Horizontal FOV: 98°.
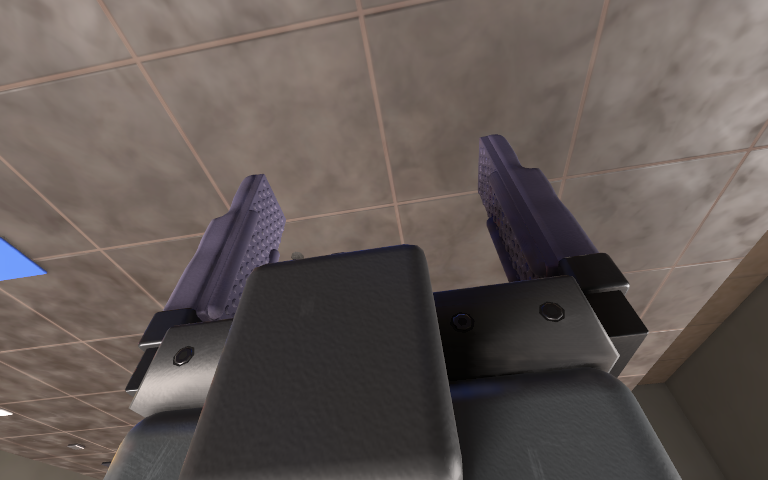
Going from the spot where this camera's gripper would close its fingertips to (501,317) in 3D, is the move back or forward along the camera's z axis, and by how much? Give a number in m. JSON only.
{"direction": "back", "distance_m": 0.088}

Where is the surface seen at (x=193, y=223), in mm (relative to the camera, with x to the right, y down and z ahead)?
(-192, -17, 338)

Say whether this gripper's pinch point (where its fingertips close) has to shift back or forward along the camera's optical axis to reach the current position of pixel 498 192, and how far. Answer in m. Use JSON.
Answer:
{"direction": "back", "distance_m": 0.040}

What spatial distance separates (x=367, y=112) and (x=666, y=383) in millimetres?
3346

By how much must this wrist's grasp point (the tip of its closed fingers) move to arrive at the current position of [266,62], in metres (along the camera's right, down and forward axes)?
(-0.079, -0.099, 0.082)

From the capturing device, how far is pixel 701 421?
7.378 feet

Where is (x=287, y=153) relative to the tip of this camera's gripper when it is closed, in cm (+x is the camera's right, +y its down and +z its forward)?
(-7.8, -4.7, 13.2)

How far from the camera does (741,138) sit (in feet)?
0.957

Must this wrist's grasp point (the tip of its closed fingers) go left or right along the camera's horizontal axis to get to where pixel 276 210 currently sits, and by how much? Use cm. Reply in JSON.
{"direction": "left", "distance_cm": 4.6}

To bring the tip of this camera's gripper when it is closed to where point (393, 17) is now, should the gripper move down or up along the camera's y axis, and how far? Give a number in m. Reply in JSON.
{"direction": "up", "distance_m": 0.120}

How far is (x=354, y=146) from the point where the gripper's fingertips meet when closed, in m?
0.141

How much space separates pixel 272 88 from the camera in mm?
251

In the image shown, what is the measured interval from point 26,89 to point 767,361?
2812 mm

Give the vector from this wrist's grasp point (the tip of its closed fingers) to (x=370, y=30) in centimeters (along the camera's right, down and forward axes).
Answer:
(-0.5, -11.5, 7.1)

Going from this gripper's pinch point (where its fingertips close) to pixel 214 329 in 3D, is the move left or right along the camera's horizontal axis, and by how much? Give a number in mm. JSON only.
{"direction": "left", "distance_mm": 35}

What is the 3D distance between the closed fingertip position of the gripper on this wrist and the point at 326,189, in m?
0.168

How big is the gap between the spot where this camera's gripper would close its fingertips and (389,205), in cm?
17.5

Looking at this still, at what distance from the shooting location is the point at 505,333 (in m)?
0.065

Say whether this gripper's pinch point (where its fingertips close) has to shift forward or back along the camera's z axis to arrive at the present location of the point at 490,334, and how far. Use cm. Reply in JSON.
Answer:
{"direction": "back", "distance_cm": 9.0}

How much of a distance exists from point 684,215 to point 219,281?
0.444 m
